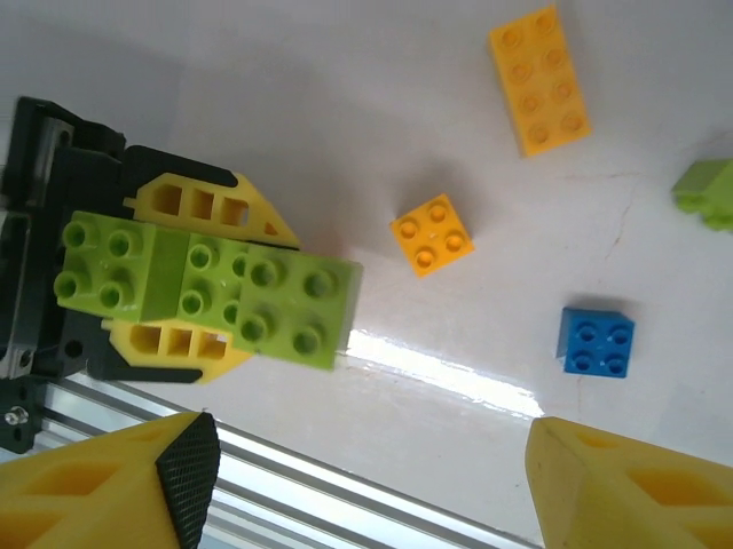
- Coming at the green brick near [710, 195] from the side nearest the gripper: is that from the right or left in the image?
- Left
- Rejecting the object shown higher in the frame, which of the square blue brick near [596, 341] or the long orange brick near [541, 80] would be chosen?
- The square blue brick
- Which of the green brick near [710, 195] or the long orange brick near [541, 80] could be slid left, as the camera sees it, without getting any closer to the other?
- The long orange brick
- Moving the square orange brick near [434, 235] only sideways to close the gap with the square blue brick near [596, 341], does it go left or right?
- Right
- If crop_x is updated from the square blue brick near [596, 341]'s center x to the square orange brick near [434, 235]'s center x, does the crop move toward the left or right?
- Left
